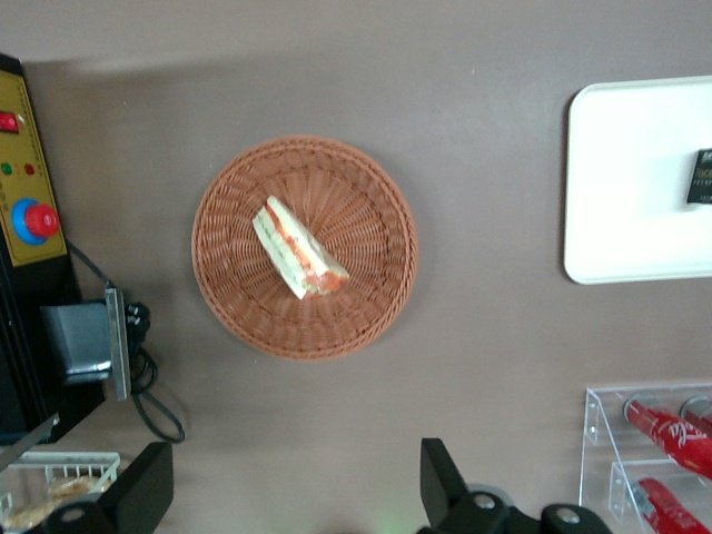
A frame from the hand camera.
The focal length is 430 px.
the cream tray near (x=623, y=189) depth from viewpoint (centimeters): 59
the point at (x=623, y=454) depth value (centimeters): 67
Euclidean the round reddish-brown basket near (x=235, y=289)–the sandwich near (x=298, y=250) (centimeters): 14
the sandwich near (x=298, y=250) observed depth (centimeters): 51
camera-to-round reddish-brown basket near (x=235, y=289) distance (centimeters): 60
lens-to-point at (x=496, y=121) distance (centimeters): 57
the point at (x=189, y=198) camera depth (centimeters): 60
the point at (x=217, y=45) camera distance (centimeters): 56
